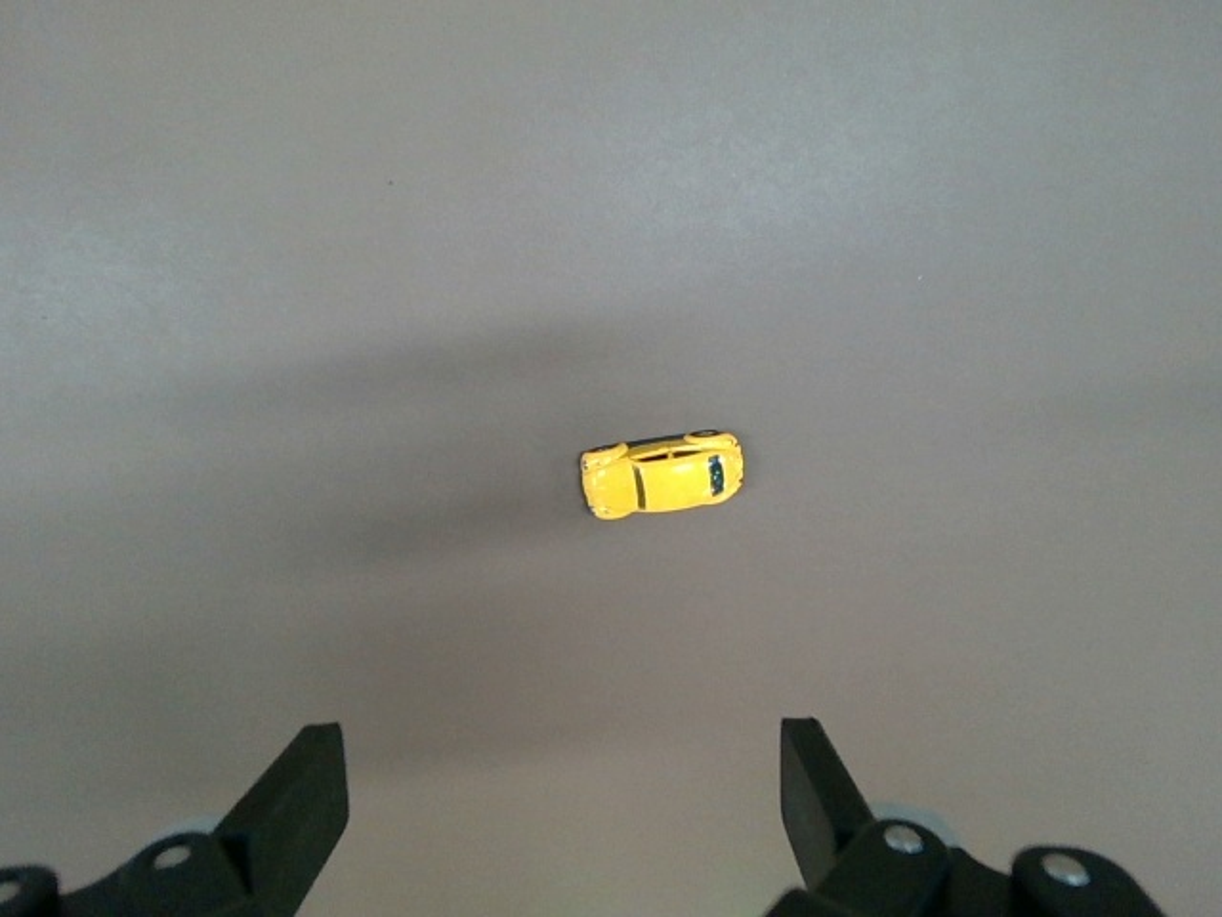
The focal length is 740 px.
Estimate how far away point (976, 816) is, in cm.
57.6
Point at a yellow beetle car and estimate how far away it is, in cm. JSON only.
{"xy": [684, 469], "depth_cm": 47.5}
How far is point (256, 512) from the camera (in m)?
0.519
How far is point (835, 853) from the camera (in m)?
0.115
